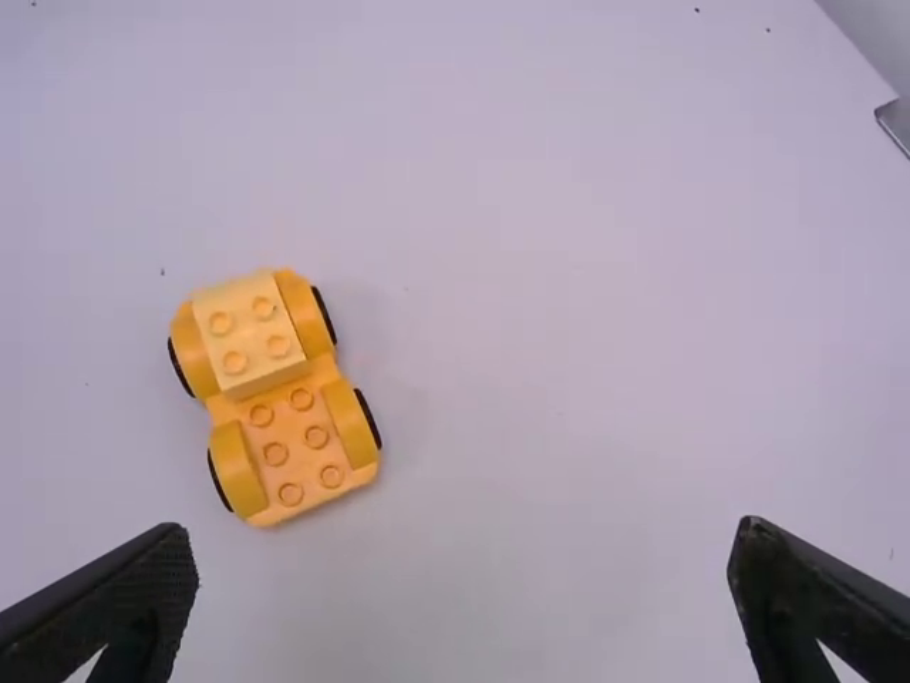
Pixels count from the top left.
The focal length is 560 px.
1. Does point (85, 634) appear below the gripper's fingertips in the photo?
Yes.
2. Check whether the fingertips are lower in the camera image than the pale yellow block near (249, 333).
Yes.
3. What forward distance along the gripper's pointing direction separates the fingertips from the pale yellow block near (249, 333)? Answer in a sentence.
In the gripper's forward direction, the gap from the tips to the pale yellow block near (249, 333) measures 4.4 in.
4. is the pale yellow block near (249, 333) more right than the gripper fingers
No.
